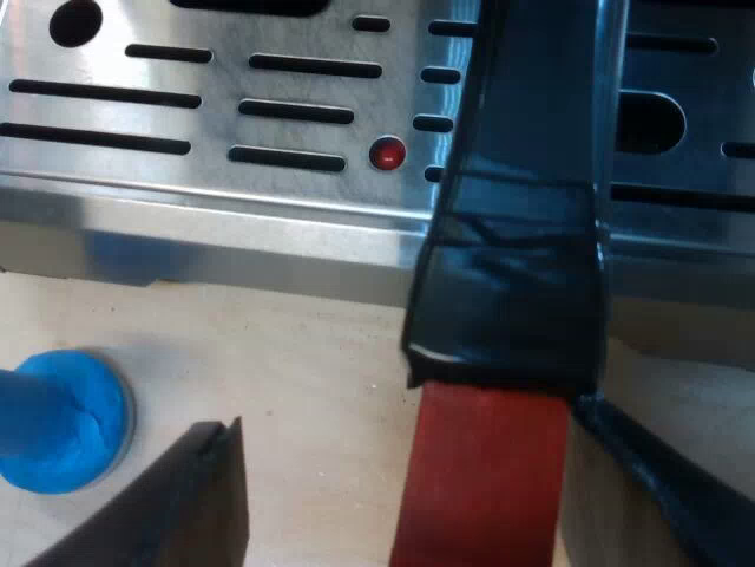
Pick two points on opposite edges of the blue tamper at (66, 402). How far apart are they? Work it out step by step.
Real size ≈ 5.0 cm
Edge pixels: (66, 350), (66, 493)
Apparent size = 493 - 350 = 143 px
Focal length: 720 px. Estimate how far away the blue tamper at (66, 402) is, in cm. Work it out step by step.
Distance from the camera = focal length * real size / apparent size = 720 * 5.0 / 143 = 25.2 cm
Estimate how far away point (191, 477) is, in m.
0.094
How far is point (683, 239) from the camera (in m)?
0.199
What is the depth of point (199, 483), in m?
0.093
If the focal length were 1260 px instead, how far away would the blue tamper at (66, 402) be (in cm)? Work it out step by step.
Distance from the camera = focal length * real size / apparent size = 1260 * 5.0 / 143 = 44.1 cm
